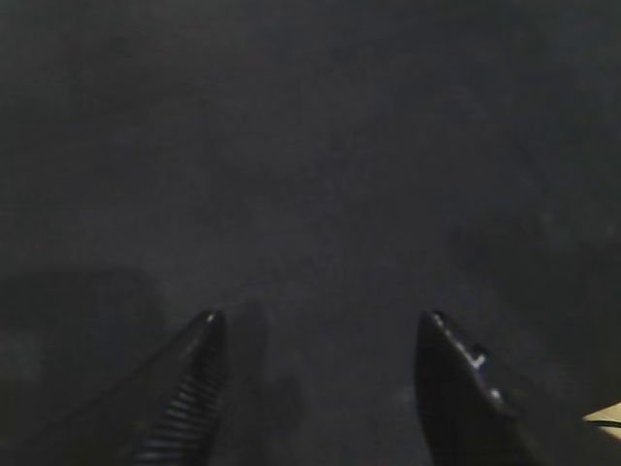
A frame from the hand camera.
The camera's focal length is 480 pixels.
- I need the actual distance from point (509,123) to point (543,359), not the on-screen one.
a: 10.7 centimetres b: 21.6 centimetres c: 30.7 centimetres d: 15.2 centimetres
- d
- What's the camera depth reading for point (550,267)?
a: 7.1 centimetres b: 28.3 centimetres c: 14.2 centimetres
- b
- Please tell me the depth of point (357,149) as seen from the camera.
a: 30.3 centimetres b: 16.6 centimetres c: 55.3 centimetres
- a
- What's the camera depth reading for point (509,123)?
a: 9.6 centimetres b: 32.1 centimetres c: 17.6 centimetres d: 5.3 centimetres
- b
